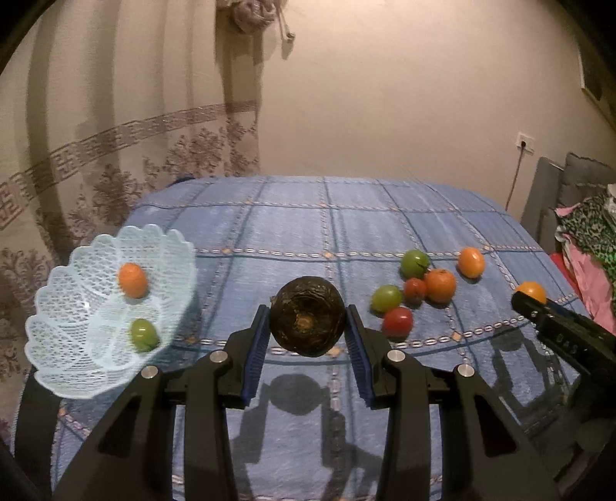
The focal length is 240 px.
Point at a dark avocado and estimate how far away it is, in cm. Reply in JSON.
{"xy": [308, 313], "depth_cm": 11.0}
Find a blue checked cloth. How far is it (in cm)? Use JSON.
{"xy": [307, 439], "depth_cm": 12.7}
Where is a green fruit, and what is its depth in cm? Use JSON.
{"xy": [144, 336], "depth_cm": 15.6}
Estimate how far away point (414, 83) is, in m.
0.80
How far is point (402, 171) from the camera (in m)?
1.06
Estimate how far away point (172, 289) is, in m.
0.21
